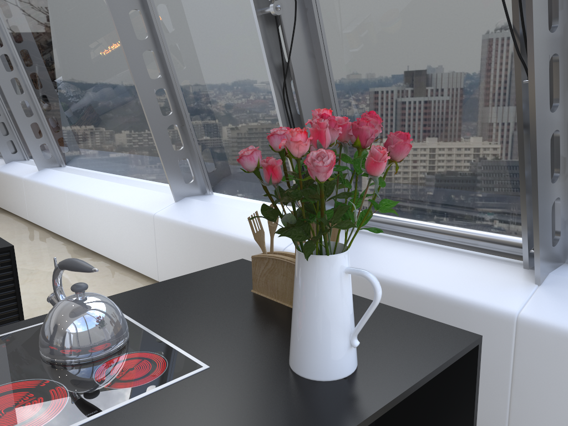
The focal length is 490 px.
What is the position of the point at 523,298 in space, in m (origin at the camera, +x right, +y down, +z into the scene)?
(0.98, 0.35, 2.02)

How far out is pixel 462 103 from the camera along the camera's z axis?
2284mm

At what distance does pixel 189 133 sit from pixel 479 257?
2564 mm

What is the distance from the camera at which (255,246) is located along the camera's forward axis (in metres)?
3.09

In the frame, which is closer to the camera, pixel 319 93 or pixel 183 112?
pixel 319 93

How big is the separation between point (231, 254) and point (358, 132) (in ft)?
7.67

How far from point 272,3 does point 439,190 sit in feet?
4.20

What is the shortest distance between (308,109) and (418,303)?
122 centimetres

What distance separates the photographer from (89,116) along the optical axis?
17.8 feet

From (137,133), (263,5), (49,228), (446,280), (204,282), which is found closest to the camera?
(204,282)

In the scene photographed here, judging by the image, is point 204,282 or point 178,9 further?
point 178,9

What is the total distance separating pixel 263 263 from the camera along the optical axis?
1.59m

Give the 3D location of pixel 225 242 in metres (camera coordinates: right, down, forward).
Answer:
(-0.40, 0.20, 3.32)

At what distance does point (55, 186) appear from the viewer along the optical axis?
18.5 feet

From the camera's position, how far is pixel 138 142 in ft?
15.8

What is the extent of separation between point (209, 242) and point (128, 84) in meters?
1.92

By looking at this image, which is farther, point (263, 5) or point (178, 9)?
point (178, 9)

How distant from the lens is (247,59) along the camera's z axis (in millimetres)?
3197

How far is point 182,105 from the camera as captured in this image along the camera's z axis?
13.0 feet

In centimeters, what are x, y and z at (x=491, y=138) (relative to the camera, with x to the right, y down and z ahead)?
(95, -34, 226)

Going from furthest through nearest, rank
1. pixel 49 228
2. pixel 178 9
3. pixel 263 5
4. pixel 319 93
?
pixel 49 228, pixel 178 9, pixel 319 93, pixel 263 5

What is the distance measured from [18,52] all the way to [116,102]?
2.32 metres

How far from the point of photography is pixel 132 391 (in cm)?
107
